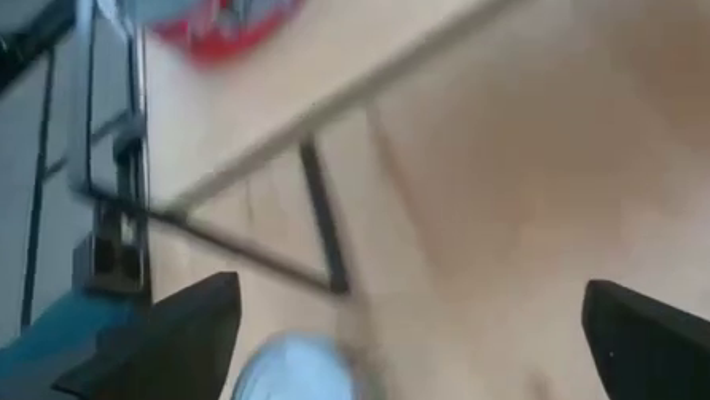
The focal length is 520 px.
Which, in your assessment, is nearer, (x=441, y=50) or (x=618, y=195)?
(x=441, y=50)

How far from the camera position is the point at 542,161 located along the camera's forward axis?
284mm

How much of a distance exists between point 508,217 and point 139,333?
0.238 metres

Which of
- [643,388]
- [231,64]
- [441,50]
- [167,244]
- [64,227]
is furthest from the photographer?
[64,227]

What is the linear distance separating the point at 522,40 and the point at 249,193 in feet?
0.736

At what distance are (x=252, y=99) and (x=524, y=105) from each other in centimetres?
17.5

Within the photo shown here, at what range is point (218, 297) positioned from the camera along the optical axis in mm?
93

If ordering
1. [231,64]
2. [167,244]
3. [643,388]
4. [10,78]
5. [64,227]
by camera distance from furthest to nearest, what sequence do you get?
[64,227]
[10,78]
[167,244]
[231,64]
[643,388]

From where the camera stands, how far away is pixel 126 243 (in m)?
0.424

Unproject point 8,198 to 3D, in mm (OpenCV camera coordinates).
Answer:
(-1747, -6, 2629)

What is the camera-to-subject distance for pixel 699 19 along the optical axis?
0.266 metres

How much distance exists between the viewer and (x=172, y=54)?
0.240 m

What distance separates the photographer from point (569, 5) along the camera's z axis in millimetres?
310

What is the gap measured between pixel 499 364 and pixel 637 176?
0.118m

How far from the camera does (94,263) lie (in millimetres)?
390

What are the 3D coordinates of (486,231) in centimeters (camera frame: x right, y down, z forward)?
(7.4, 1.8, 28.7)

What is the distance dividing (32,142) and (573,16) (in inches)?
118.47

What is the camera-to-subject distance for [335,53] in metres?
0.183

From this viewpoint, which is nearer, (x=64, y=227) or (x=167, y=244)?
(x=167, y=244)

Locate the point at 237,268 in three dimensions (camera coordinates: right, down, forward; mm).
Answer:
(-85, 50, 379)

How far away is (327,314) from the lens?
0.323 metres

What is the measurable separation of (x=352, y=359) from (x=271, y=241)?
11.0 cm
